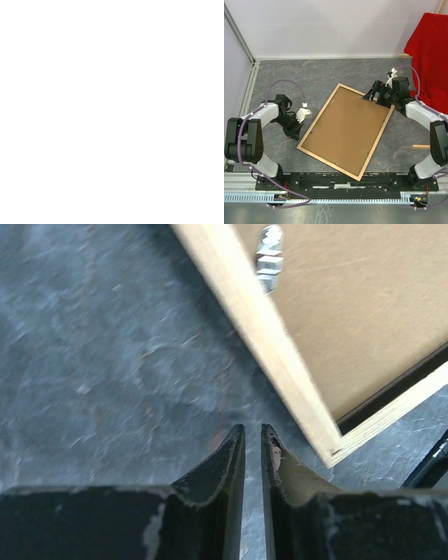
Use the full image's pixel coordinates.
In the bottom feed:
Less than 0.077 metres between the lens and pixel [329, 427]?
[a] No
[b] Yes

[a]

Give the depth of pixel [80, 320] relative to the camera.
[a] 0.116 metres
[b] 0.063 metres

[a]

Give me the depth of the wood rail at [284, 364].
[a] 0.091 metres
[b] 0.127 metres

[b]

